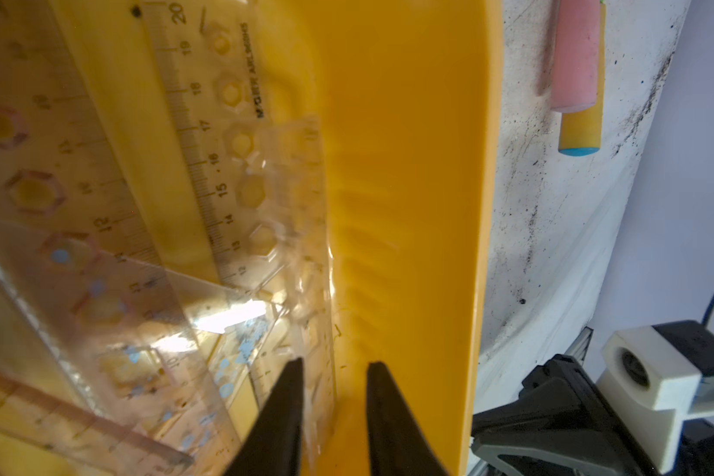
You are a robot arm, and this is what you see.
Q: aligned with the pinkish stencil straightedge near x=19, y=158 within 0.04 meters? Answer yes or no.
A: No.
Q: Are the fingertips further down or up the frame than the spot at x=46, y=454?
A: Up.
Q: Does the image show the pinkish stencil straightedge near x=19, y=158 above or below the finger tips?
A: Above.
